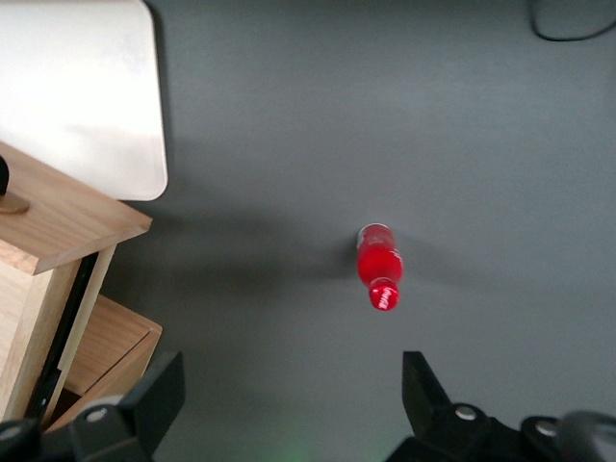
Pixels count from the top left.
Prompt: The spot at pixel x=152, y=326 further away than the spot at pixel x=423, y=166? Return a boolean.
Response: True

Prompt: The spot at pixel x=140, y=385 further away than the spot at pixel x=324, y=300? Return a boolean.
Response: False

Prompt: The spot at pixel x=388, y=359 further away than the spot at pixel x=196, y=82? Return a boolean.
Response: True

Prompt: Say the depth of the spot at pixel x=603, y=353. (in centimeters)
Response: 54.9

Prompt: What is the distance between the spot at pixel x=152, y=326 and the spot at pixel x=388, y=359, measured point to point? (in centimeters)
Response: 38.6

